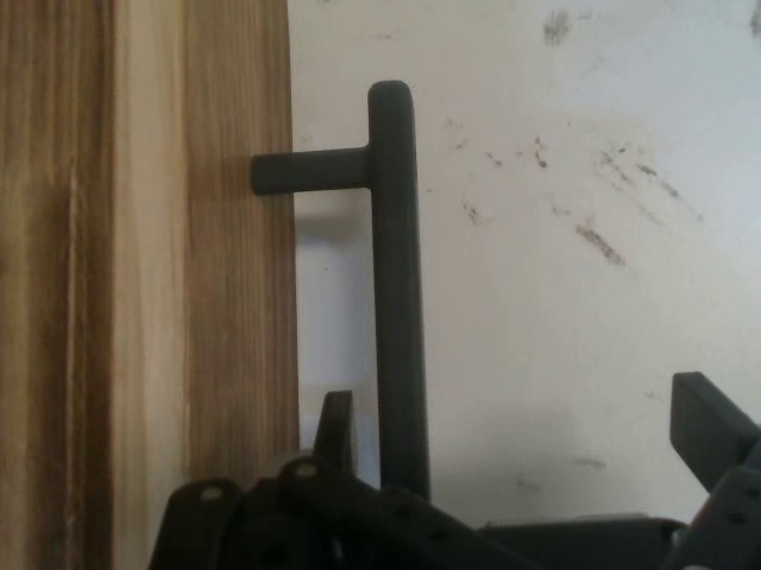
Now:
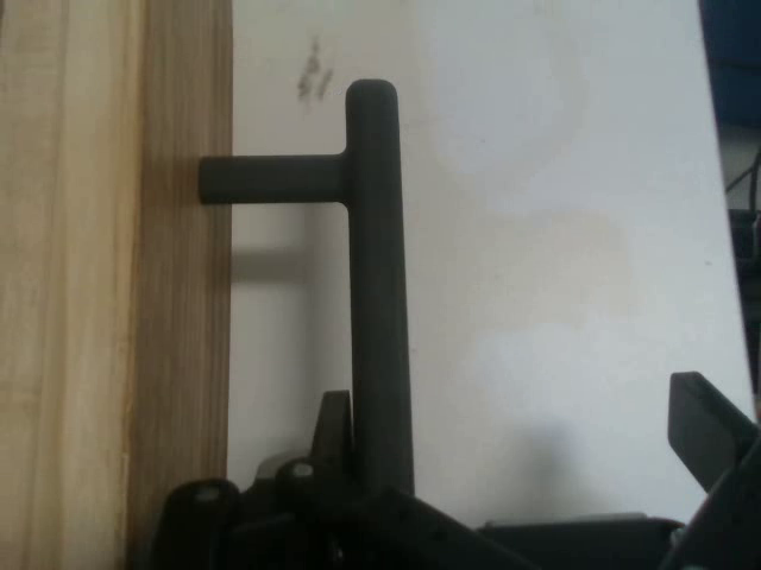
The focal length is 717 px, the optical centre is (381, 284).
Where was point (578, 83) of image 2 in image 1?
out of view
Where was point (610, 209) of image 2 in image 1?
out of view
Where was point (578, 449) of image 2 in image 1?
out of view
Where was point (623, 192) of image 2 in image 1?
out of view
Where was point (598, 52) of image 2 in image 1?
out of view
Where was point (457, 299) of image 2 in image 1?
out of view
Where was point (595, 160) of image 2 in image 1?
out of view
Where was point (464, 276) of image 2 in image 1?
out of view
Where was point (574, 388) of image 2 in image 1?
out of view
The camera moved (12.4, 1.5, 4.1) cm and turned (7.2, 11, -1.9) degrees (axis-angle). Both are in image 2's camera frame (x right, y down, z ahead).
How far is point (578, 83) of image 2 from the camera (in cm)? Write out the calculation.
Same point in image 1: out of view, so can't triangulate
Depth ≈ 28.6 cm
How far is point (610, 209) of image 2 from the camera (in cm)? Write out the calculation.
Same point in image 1: out of view, so can't triangulate
Depth ≈ 27.4 cm
